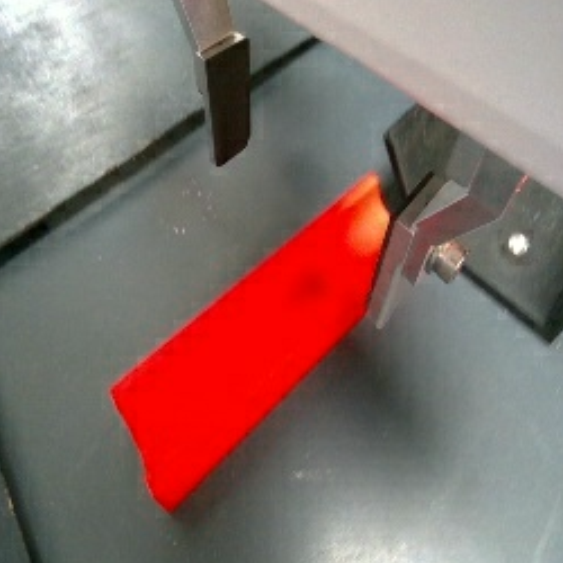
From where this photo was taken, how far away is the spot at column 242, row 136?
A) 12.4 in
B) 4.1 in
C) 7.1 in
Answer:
C
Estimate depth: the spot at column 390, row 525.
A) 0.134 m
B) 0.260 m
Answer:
A
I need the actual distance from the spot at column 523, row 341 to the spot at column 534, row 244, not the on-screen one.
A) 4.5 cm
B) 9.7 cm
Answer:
A
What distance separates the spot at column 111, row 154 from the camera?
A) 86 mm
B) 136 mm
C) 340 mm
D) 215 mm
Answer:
D
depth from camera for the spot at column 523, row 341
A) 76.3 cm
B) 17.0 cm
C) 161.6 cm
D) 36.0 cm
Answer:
B
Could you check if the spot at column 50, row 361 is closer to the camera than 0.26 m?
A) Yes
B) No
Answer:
A
